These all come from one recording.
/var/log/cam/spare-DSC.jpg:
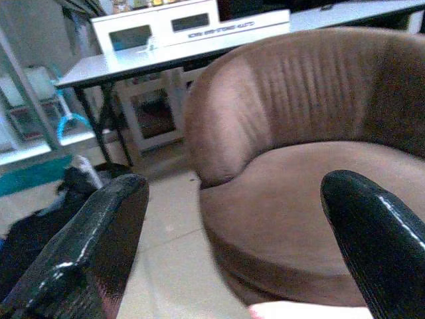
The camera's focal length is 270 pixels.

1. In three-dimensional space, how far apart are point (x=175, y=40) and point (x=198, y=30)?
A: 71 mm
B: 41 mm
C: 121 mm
C: 121 mm
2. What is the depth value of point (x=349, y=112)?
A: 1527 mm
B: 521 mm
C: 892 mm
C: 892 mm
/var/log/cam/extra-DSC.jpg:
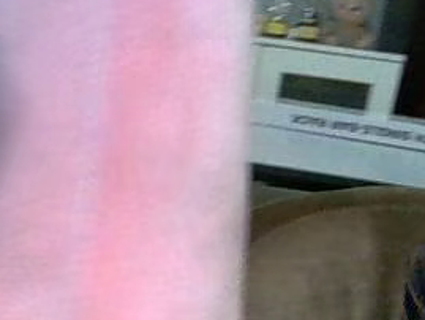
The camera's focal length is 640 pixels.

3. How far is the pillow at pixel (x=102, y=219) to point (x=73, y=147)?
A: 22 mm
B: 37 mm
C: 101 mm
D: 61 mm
A: 22 mm
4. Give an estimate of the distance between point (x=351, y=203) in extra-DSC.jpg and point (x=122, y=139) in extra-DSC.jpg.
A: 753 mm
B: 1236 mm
A: 753 mm
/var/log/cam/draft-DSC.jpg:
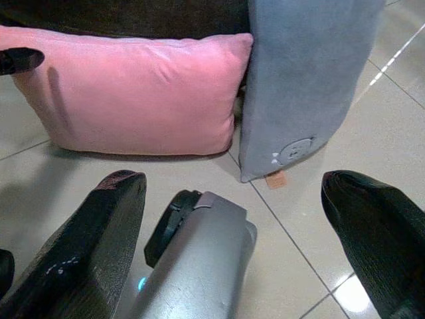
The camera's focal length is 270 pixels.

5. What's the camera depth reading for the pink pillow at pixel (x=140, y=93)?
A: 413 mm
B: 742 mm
A: 413 mm
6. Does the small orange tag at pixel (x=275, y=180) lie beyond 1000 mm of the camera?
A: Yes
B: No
B: No
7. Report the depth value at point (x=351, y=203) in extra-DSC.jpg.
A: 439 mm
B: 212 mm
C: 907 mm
C: 907 mm
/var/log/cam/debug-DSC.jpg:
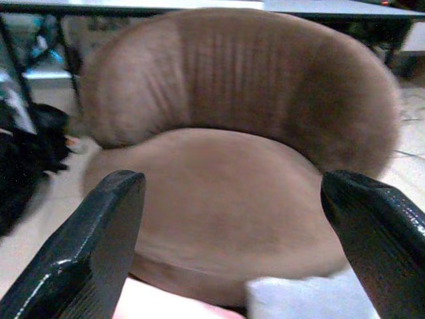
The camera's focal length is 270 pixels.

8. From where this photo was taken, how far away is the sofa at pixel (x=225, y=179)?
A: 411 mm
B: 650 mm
B: 650 mm
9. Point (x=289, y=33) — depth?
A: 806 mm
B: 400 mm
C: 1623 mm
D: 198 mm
A: 806 mm
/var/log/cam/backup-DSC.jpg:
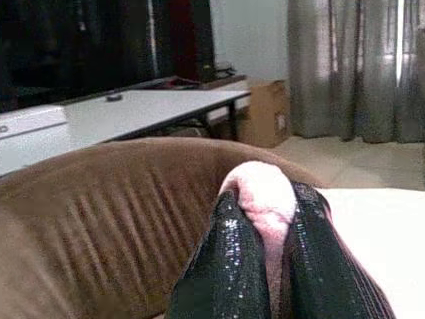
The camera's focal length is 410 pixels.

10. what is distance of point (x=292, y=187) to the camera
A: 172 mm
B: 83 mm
B: 83 mm
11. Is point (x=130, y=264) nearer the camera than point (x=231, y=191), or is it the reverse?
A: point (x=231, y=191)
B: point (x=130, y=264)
A: point (x=231, y=191)
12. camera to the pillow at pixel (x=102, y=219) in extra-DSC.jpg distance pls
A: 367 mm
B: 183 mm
B: 183 mm
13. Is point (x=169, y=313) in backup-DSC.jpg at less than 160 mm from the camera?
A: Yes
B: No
A: Yes
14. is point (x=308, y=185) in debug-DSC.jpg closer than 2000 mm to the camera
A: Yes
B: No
A: Yes
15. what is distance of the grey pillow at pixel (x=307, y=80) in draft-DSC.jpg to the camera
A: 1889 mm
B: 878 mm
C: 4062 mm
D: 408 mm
D: 408 mm
